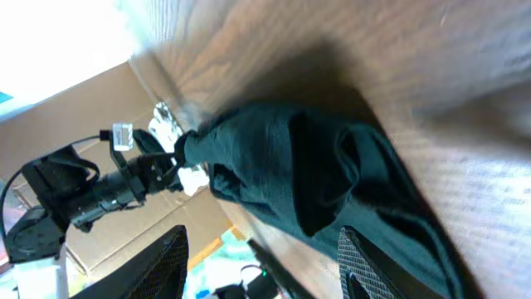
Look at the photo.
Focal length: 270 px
Input: In the end effector's frame, where vertically is the black fabric near 303,164 compared with the gripper's line of pointing?
A. 21 mm up
B. 21 mm down
Output: A
Input: Project the fingertip-to-black fabric near 303,164 vector onto the approach axis: how long is it?
A. 12 mm
B. 23 mm
Output: B
Input: Is the gripper to the left of the black fabric near 303,164 in the image?
A. No
B. Yes
Output: B
